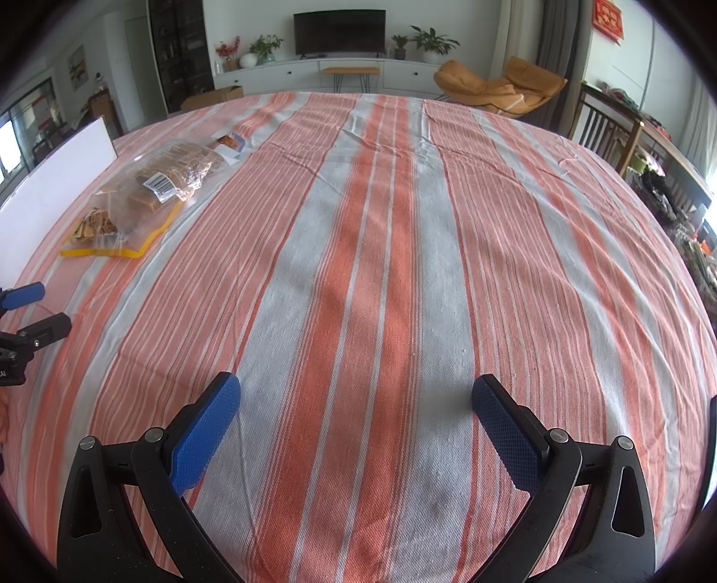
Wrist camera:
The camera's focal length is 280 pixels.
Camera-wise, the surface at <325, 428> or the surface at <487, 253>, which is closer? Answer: The surface at <325, 428>
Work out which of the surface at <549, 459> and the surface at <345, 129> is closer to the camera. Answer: The surface at <549, 459>
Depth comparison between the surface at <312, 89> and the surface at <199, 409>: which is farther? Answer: The surface at <312, 89>
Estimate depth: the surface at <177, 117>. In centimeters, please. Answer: 43 centimetres
